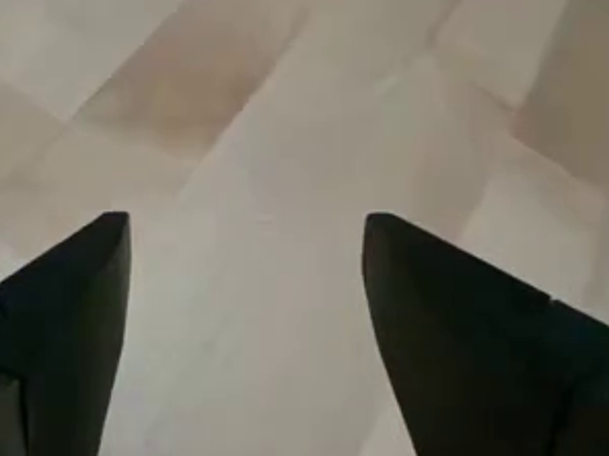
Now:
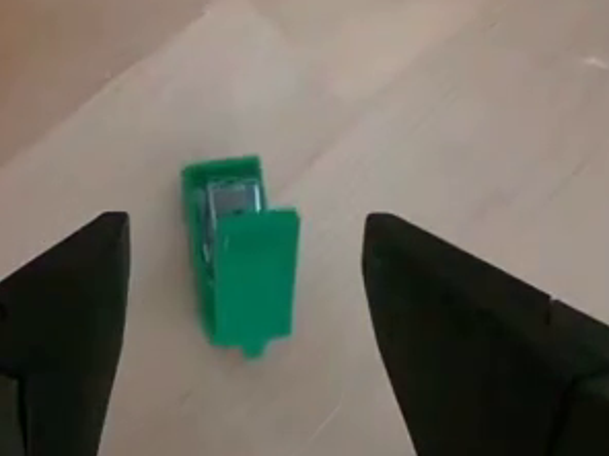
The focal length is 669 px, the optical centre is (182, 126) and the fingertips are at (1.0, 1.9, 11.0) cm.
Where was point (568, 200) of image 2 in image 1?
[255, 332]
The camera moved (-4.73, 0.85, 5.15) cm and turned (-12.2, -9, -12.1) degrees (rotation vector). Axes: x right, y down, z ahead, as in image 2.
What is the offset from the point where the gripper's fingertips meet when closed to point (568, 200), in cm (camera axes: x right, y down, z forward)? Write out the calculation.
Match in image 1: (255, 332)
Lens distortion: small
With the camera's turn undone = (255, 332) rotated by (12.2, 9, 12.1) degrees = (328, 209)
Disparity in x = 328 − 568 = -240 px
Pixels from centre = 328 − 182 = 146 px
Depth = (focal length × move right − pixels from centre × move ahead) / disparity = (669 × (-4.73) − 146 × 5.15) / (-240) = (-3164.37 − 751.9) / (-240) = -3916.27 / (-240) = 16.3 cm
Right of the camera = (x − centre x) × depth / focal length = (568 − 182) × 16.3 / 669 = 9.4 cm
Down from the camera = (y − centre y) × depth / focal length = (200 − 126) × 16.3 / 669 = 1.8 cm
Offset = (right, down, depth) − fingertips = (9.4, 1.8, 16.3) − (1.0, 1.9, 11.0) = (8.4, -0.1, 5.3) cm
Would the fingertips close on that exact spot? no
